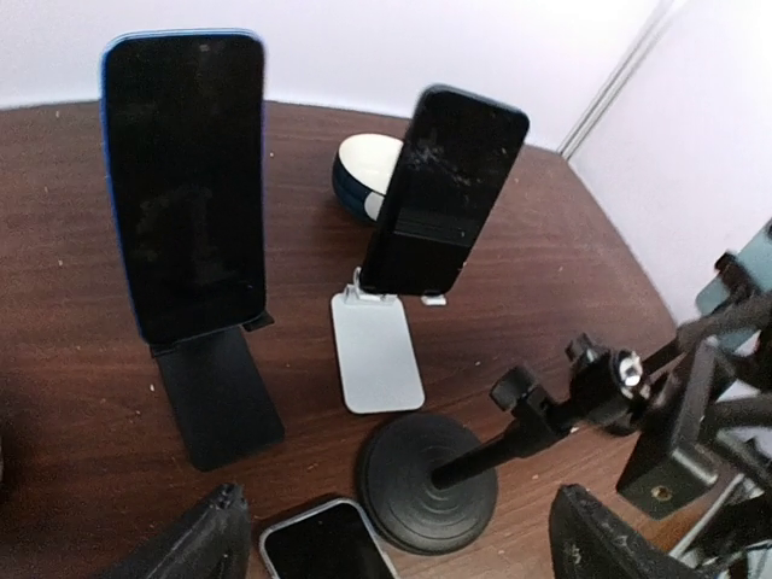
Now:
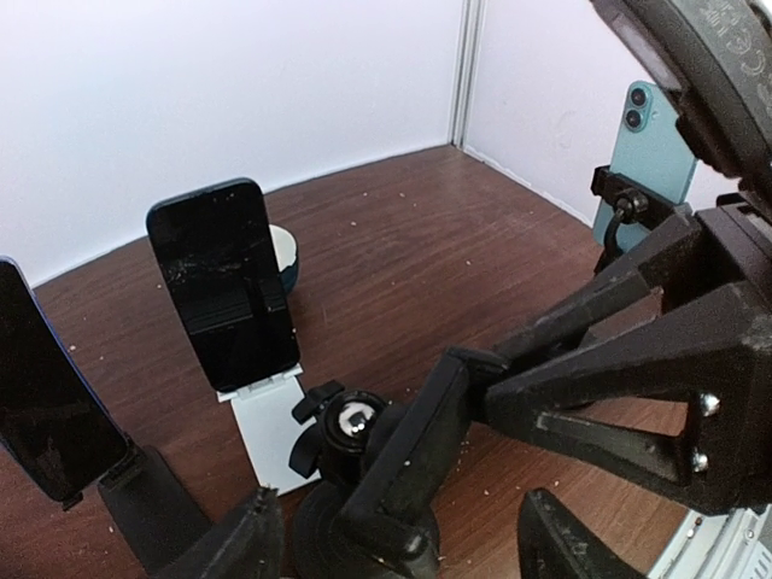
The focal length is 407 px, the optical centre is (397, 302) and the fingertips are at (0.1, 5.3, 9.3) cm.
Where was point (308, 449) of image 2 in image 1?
[524, 382]
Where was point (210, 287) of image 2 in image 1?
[430, 189]
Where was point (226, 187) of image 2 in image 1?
[508, 110]
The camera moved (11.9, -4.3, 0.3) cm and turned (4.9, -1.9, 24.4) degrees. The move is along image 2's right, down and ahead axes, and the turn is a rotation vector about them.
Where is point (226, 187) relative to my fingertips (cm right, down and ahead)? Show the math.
Match in image 1: (508, 110)
Lens distortion: too large to triangulate
Estimated depth ≈ 21.0 cm
Right of the camera ≈ -9.7 cm
Down from the camera ≈ -6.5 cm
Offset = (right, down, depth) − fingertips = (-9.7, -6.5, 21.0) − (0.1, 5.3, 9.3) = (-9.8, -11.8, 11.7) cm
Between the fingers? no
